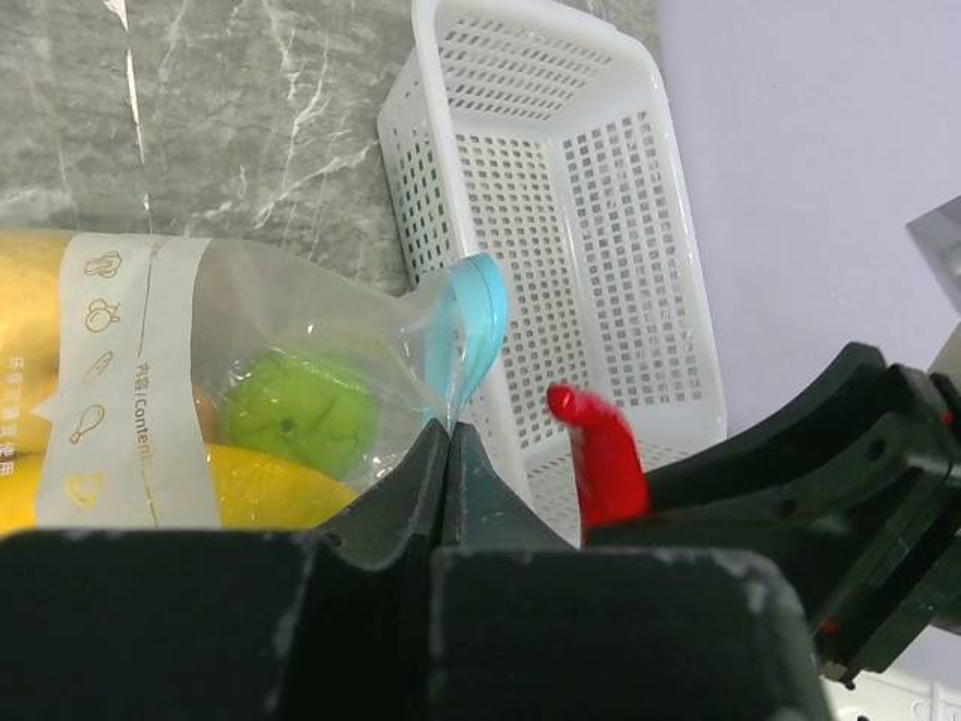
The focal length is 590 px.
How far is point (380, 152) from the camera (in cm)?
41.2
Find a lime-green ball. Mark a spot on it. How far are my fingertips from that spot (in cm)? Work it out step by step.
Where the fingertips would meet: pixel (454, 434), depth ≈ 14.9 cm
Lime-green ball: pixel (305, 412), depth ≈ 24.0 cm
Forward = object depth - fingertip depth = 24.0 - 14.9 = 9.1 cm
Right of the fingertips ≈ -6.5 cm
Down from the fingertips ≈ 0.2 cm
Total distance = √(forward² + right² + down²) = √(9.1² + (-6.5)² + 0.2²) = 11.2 cm
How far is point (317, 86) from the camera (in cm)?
38.3
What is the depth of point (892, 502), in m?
0.165
